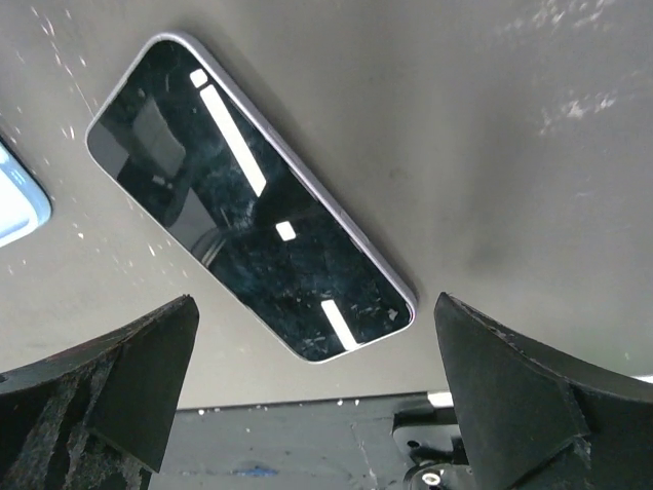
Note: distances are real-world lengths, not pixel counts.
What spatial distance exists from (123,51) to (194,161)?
0.047m

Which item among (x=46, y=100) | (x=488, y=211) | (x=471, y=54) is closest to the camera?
(x=471, y=54)

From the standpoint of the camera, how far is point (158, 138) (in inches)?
6.19

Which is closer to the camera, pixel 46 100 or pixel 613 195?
pixel 613 195

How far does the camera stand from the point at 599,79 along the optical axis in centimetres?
11.7

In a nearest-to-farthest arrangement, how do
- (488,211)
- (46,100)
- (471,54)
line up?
(471,54), (488,211), (46,100)

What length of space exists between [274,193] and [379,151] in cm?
4.3

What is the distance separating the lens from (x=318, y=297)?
0.178 metres

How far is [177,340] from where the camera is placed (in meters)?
0.127

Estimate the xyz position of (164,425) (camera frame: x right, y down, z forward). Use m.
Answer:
(-0.048, 0.053, 0.118)

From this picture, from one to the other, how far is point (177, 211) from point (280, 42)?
82 millimetres

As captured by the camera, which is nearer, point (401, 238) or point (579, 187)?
point (579, 187)

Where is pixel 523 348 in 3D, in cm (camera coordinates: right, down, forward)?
(4.6, 2.4, 9.4)

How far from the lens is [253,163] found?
15.2cm

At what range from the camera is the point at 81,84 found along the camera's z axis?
0.530 feet

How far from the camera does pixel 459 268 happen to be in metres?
0.161

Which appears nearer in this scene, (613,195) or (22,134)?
(613,195)

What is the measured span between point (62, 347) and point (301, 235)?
0.214 m

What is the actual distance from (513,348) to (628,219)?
7.9 cm

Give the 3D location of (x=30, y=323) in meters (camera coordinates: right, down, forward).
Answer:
(-0.198, 0.052, 0.265)

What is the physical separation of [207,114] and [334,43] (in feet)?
0.169

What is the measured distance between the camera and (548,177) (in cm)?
13.5

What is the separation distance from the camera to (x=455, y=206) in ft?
0.487
